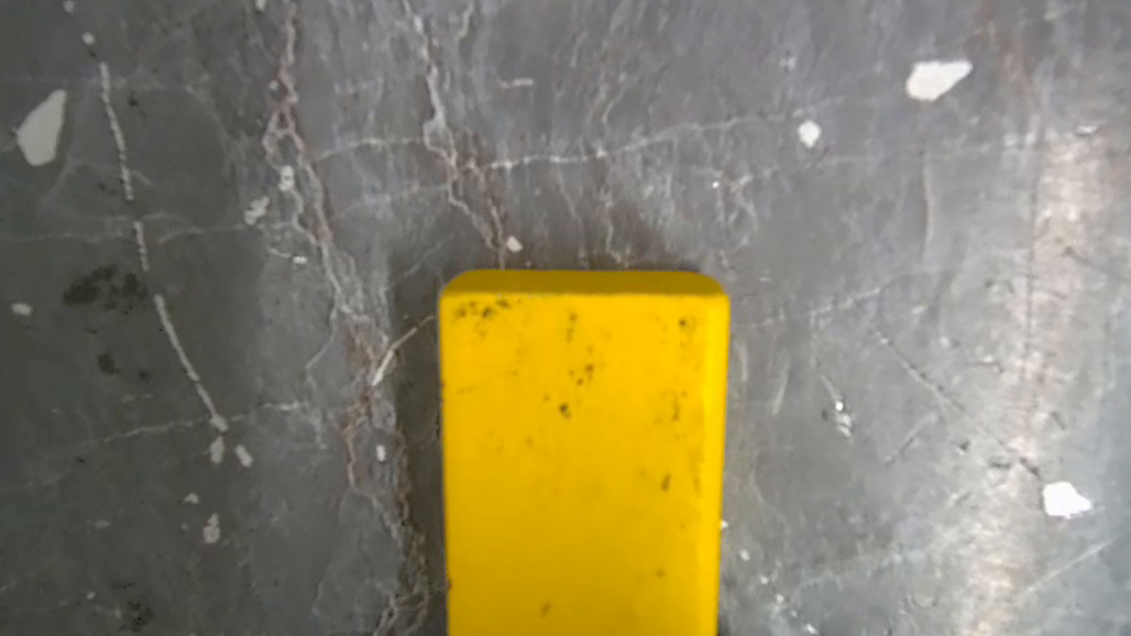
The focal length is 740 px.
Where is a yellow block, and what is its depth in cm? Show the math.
Pixel: (585, 363)
Endpoints: (448, 627), (715, 627)
Span in the image = 715 − 448 = 267 px
Real span ≈ 2.8 cm
Distance = focal length × real span ÷ span in the image = 740 × 2.8 ÷ 267 = 7.8 cm
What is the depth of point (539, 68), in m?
0.084
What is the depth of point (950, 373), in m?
0.087
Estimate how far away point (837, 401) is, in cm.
8.9
